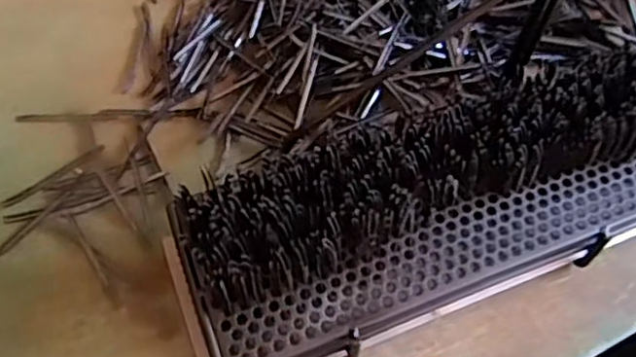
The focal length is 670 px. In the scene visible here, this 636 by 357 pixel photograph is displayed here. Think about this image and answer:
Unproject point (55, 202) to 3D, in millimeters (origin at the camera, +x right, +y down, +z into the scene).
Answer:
(-229, 20, 588)

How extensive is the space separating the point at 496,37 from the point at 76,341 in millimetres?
474

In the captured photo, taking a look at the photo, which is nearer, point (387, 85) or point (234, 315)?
point (234, 315)

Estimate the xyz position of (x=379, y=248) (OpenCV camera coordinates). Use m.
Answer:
(0.046, 0.050, 0.506)

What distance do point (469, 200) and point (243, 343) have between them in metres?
0.201

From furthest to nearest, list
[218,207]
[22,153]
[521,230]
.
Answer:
[22,153] > [521,230] > [218,207]

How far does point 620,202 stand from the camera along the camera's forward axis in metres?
0.535

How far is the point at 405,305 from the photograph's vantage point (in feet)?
1.606

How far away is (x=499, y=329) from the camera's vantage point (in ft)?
1.816

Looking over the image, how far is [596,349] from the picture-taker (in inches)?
21.40

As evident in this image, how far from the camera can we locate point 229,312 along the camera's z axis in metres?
0.484

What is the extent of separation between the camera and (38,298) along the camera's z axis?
54.9 centimetres

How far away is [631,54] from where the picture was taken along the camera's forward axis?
54.5 centimetres

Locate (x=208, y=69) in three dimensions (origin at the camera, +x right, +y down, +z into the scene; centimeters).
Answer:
(-10.9, -10.9, 65.6)

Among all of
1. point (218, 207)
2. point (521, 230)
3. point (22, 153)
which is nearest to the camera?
point (218, 207)

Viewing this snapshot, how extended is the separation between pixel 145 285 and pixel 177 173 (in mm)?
104

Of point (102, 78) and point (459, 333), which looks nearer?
point (459, 333)

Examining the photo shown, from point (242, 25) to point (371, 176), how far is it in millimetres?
278

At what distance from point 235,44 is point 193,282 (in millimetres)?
279

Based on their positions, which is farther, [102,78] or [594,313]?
[102,78]

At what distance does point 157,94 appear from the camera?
2.113ft

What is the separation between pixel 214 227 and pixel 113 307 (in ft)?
0.473

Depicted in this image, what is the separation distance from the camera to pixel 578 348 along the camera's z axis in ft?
1.783
